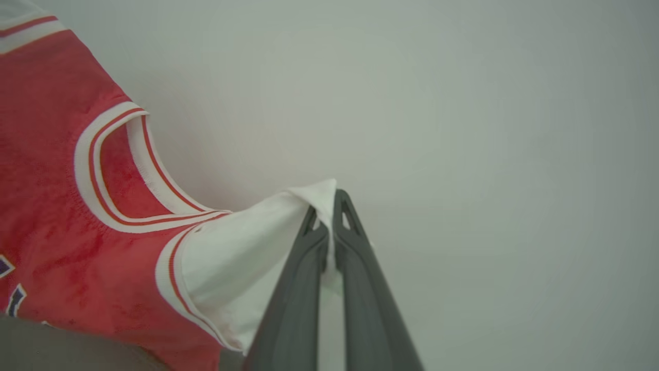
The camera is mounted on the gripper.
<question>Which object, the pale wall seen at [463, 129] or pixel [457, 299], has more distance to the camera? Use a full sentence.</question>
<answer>Of the pair the pale wall seen at [463, 129] and pixel [457, 299], the one farther out is pixel [457, 299].</answer>
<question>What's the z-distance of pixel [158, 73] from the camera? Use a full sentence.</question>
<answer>The range from the camera to pixel [158, 73] is 0.311 metres.</answer>
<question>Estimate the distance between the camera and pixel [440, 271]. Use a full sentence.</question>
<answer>In camera coordinates, pixel [440, 271] has a depth of 0.314 metres.</answer>
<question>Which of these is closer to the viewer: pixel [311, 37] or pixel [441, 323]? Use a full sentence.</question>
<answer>When pixel [311, 37] and pixel [441, 323] are compared by distance to the camera, the closer is pixel [311, 37].</answer>
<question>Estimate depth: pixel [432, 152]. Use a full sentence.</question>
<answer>From the viewpoint of this photo, pixel [432, 152] is 0.269 metres away.</answer>
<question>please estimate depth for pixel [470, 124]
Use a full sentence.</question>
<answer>The scene depth at pixel [470, 124] is 0.258 metres.</answer>
